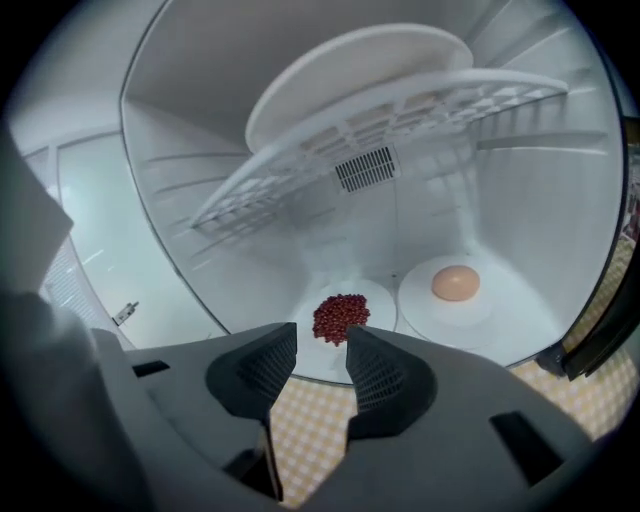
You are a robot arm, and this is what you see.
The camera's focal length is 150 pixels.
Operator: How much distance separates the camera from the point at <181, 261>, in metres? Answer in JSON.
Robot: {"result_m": 0.126}
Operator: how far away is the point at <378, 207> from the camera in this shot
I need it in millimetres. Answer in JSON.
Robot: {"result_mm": 238}
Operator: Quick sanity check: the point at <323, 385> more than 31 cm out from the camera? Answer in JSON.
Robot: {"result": false}
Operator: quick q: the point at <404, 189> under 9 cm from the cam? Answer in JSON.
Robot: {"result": false}
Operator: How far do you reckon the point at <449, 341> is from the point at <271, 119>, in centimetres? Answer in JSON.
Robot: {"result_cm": 23.8}
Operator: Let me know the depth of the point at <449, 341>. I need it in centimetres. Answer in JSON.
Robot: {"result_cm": 11.6}
